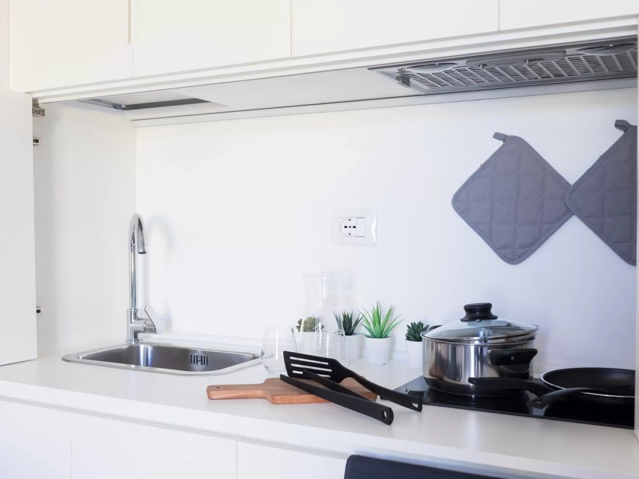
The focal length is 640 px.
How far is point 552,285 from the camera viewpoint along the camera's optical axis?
154cm

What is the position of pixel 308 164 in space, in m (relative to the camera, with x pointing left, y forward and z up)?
(0.03, 1.88, 0.22)

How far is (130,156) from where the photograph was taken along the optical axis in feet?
7.10

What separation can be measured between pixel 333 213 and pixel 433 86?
1.56 feet

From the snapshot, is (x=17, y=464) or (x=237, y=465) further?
(x=17, y=464)

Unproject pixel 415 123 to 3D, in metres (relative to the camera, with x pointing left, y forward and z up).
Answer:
(-0.26, 1.71, 0.31)

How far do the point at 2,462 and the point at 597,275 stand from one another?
149 centimetres

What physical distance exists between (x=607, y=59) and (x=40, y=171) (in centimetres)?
152

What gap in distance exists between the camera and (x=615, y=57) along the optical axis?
1277mm

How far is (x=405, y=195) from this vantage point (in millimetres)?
1733

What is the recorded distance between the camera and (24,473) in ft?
4.95

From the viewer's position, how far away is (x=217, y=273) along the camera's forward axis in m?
2.05

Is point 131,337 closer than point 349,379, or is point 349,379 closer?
point 349,379

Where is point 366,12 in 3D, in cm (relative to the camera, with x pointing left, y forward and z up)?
(-9, 128, 46)

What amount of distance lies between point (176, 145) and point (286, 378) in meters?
1.07

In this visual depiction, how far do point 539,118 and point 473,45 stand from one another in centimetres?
42

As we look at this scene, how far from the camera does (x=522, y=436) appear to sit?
109cm

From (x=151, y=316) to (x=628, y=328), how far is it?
4.51ft

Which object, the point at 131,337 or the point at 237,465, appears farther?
the point at 131,337

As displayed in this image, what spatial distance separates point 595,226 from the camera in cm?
149

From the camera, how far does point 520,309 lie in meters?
1.58

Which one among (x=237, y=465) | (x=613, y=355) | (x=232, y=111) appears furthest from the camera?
(x=232, y=111)

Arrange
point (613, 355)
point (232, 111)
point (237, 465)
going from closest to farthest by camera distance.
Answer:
point (237, 465) → point (613, 355) → point (232, 111)
